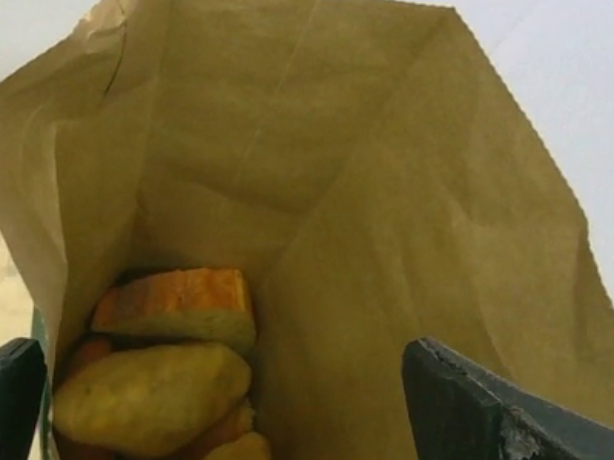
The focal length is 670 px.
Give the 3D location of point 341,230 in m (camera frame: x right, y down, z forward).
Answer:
(0.014, 0.001, 0.284)

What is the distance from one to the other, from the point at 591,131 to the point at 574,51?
6.1 centimetres

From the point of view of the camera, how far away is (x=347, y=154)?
264 millimetres

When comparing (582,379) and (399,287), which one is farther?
(399,287)

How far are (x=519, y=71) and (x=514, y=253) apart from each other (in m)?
0.41

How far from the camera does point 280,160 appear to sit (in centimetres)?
27.3

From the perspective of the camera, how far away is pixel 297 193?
294 millimetres

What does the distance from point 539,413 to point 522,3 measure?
0.49 metres

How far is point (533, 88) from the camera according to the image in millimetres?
551

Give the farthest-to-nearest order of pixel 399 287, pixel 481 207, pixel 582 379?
1. pixel 399 287
2. pixel 481 207
3. pixel 582 379

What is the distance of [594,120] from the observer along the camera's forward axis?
503 mm

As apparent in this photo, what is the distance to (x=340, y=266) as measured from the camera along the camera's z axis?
288 mm

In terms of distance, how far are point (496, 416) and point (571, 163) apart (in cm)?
45.7

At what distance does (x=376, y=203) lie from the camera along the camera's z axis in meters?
0.26

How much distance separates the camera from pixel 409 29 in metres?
0.21

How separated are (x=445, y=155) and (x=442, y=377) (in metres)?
0.11

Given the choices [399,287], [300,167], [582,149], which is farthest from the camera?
[582,149]

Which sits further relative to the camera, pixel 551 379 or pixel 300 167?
pixel 300 167

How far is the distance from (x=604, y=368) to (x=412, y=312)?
3.24 inches

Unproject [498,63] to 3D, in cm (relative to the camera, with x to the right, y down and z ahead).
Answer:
(15.6, -13.7, 58.4)

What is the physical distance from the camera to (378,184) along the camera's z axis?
25.3 centimetres

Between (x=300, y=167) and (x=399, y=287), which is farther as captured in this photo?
(x=300, y=167)

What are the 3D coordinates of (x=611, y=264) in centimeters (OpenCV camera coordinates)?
(21.2, 2.5, 49.2)
